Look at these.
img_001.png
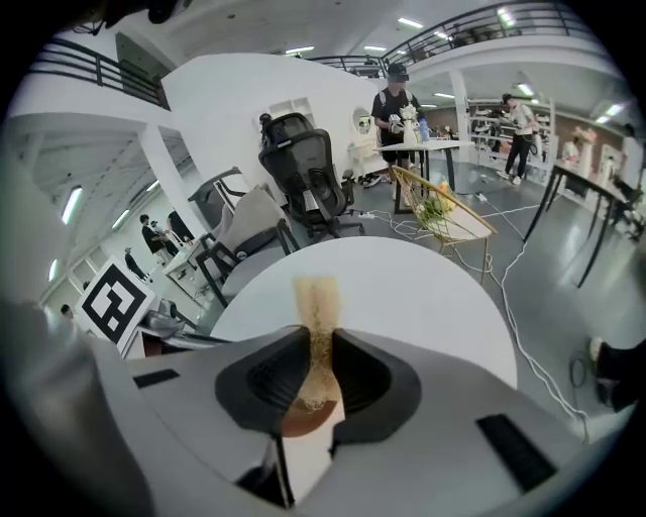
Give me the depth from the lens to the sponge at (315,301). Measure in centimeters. About 10.1 cm.
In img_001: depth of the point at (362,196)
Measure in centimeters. Somewhere near 239.1 cm.
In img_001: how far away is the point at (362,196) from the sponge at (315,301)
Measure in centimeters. Around 258.4 cm, point to point.
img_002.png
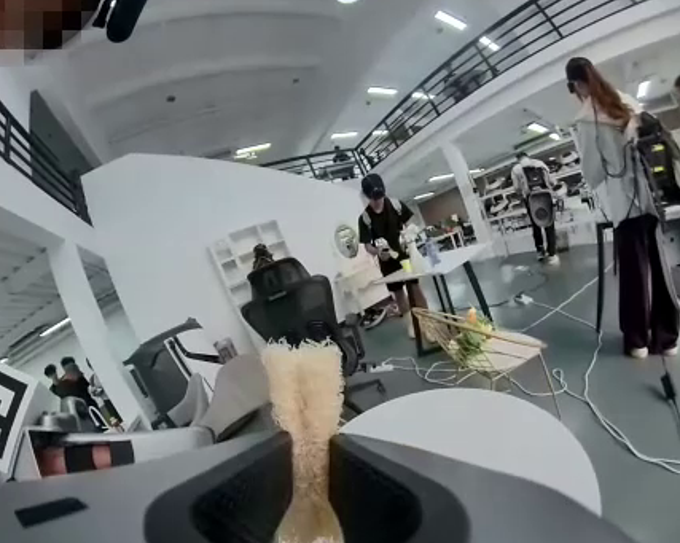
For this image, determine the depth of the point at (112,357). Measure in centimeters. Close to 157.2 cm.
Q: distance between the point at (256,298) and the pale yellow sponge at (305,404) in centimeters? Around 121.0 cm, point to point.
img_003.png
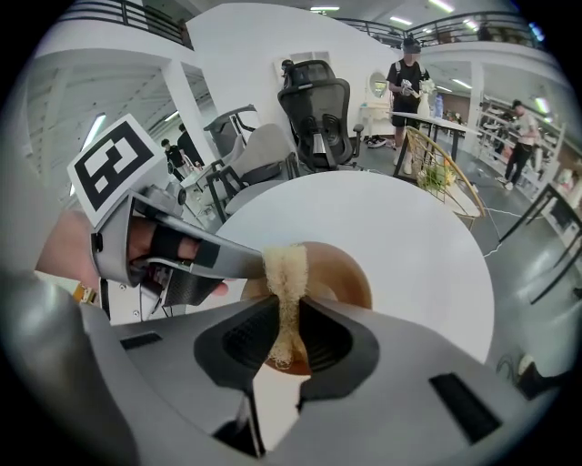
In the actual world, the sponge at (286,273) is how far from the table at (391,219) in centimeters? I'd say 20.4 cm.
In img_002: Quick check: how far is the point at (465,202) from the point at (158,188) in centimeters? That's roughly 508.3 cm.
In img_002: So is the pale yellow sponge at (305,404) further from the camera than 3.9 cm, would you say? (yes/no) Yes.
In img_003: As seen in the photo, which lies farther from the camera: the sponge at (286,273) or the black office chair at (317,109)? My answer is the black office chair.
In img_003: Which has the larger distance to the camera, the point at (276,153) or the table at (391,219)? The point at (276,153) sits farther back.
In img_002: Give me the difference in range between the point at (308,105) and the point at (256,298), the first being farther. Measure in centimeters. 414.8 cm.
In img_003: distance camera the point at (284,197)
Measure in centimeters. Somewhere near 31.0 cm.
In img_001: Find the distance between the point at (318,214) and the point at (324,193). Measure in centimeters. About 17.0 cm, straight-line.
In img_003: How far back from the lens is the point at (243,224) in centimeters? 28.4 cm or so.
